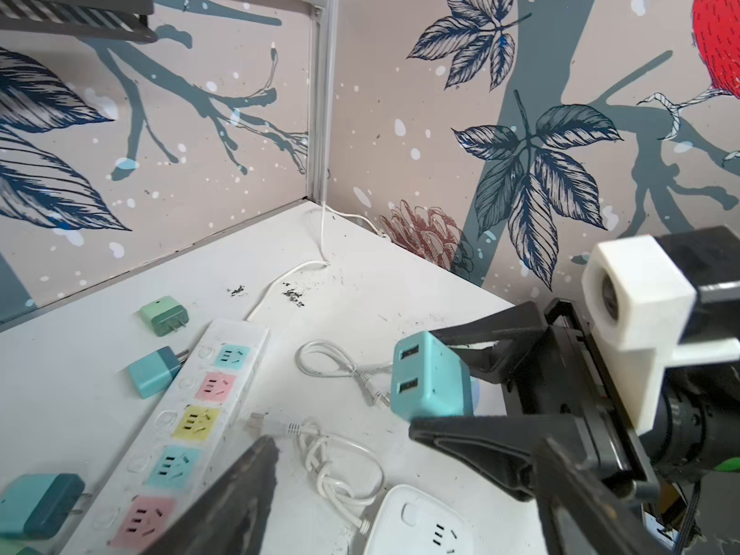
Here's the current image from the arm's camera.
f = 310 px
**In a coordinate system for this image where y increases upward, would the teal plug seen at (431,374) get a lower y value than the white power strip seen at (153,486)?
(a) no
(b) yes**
(a) no

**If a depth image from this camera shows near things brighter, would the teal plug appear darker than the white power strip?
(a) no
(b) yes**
(a) no

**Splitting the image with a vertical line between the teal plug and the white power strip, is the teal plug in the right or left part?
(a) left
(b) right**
(b) right

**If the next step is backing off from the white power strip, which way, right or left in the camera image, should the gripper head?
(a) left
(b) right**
(b) right

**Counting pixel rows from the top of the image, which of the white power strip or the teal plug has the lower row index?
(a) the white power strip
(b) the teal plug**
(b) the teal plug

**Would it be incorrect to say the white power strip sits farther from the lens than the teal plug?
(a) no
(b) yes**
(a) no

